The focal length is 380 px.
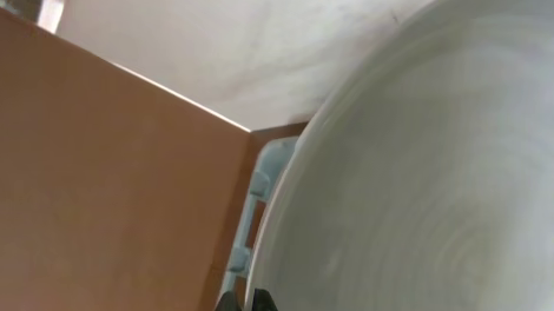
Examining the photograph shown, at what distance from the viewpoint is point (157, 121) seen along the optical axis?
620 mm

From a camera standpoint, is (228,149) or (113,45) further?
(228,149)

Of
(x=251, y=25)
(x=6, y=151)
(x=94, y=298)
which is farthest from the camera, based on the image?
(x=94, y=298)

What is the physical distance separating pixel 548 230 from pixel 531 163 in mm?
29

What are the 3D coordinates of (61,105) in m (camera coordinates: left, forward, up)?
(0.310, 0.533, 0.072)

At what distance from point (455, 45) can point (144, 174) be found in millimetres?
548

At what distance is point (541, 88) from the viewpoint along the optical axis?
0.141m

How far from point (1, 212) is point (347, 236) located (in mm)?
529

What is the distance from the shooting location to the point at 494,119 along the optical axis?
0.138 m

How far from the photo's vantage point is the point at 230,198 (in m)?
0.699

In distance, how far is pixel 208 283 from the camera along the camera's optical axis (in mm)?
660

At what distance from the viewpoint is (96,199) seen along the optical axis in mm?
553

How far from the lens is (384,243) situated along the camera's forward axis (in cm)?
13.0

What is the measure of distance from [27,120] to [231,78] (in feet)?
0.941

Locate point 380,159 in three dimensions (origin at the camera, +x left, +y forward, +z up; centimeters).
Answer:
(-3.3, 12.7, -0.1)

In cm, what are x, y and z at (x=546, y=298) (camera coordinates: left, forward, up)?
(-10.6, 15.4, -5.7)

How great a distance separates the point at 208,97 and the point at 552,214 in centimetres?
54.0

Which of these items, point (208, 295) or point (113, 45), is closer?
point (113, 45)

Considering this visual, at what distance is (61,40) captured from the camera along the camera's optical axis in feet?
1.763

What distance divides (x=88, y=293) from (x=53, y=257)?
0.076m

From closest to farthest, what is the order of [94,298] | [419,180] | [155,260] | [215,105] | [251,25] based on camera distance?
[419,180]
[251,25]
[94,298]
[155,260]
[215,105]

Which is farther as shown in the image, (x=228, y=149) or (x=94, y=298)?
(x=228, y=149)

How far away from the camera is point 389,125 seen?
12.8 centimetres
